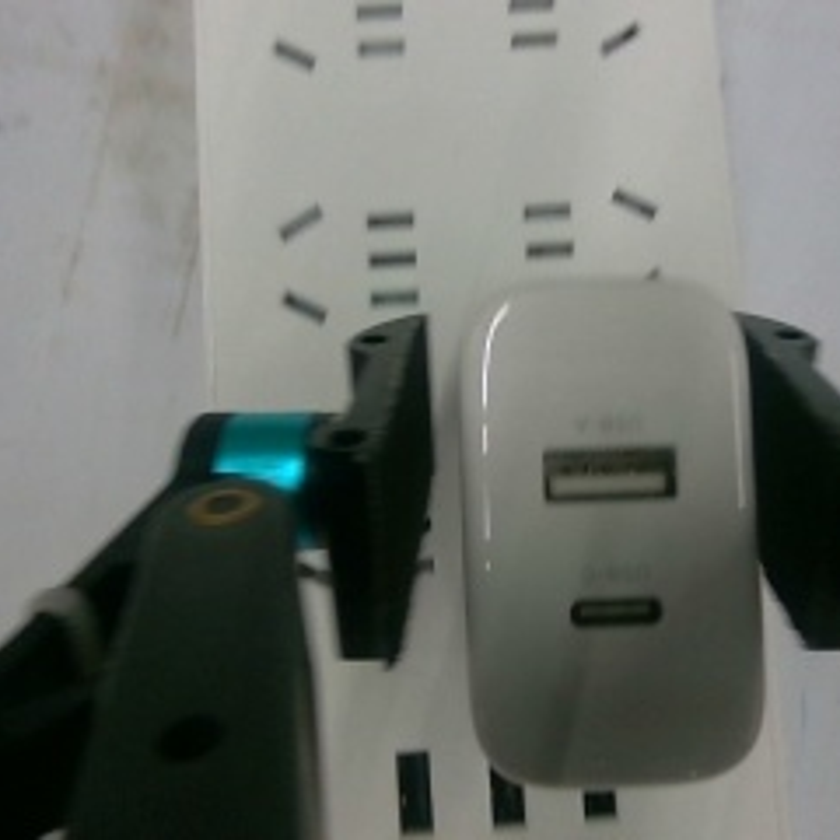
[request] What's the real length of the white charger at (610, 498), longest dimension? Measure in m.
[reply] 0.057 metres
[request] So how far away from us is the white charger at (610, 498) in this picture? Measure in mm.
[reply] 88 millimetres
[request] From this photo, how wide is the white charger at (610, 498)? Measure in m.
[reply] 0.033 metres
